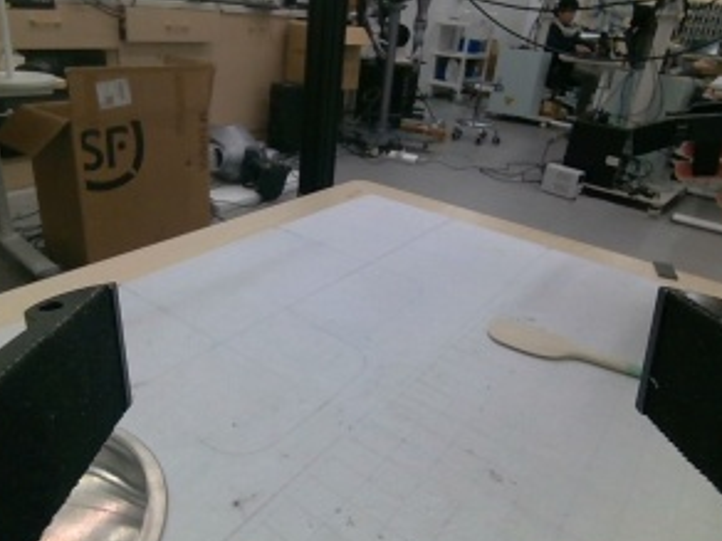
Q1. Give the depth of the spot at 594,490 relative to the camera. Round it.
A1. 1 foot

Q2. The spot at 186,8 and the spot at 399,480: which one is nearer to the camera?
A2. the spot at 399,480

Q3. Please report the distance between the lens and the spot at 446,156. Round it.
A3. 13 feet

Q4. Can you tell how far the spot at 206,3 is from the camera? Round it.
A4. 9 feet

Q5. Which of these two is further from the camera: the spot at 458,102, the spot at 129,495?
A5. the spot at 458,102

